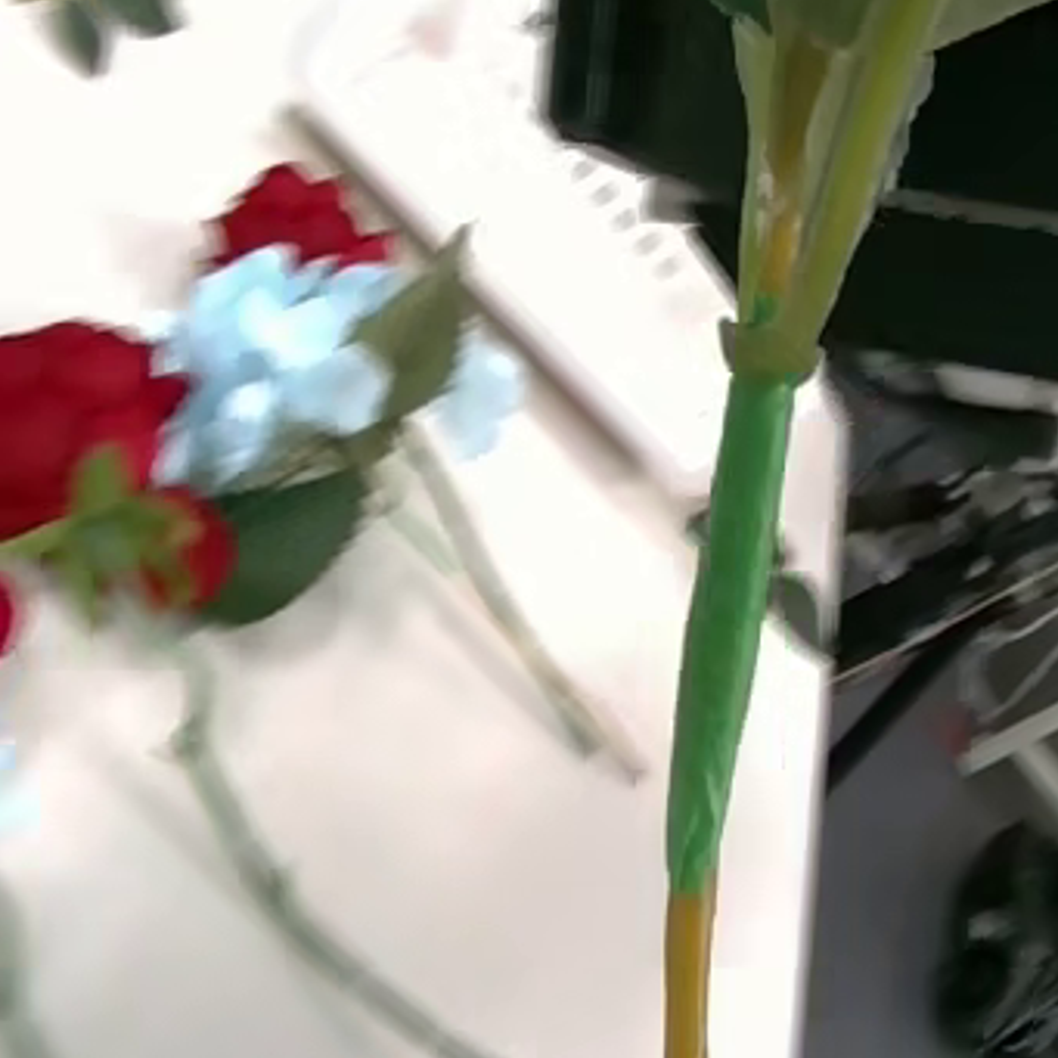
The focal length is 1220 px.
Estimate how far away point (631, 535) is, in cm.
75.0
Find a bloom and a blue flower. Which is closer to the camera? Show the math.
Bloom: at (17, 435), depth ~ 37.6 cm
Blue flower: at (259, 355), depth ~ 43.5 cm
Depths: 37.6 < 43.5
Closer to the camera: bloom
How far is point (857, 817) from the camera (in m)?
2.51
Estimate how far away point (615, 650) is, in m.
0.67
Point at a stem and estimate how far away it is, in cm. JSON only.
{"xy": [274, 892], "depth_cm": 42.0}
